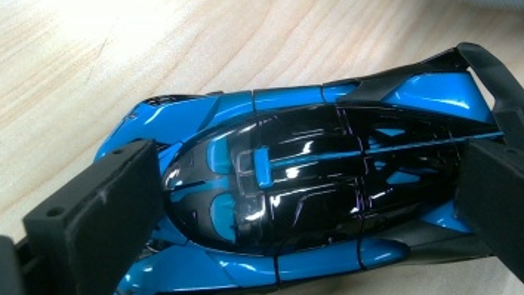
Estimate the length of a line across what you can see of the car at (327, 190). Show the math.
True span ~ 6.1 cm
Edges: (310, 86), (342, 273)
Span in the image = sqrt((342 - 310)**2 + (273 - 86)**2) = 190 px
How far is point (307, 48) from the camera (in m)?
0.151
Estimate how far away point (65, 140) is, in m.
0.130
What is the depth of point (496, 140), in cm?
10.2
